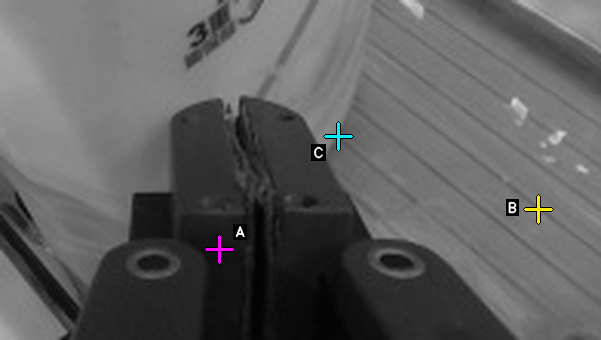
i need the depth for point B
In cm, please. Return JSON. {"answer_cm": 18.2}
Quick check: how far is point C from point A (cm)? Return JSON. {"answer_cm": 11.2}
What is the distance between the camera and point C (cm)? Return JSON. {"answer_cm": 18.8}
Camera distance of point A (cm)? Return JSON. {"answer_cm": 7.9}
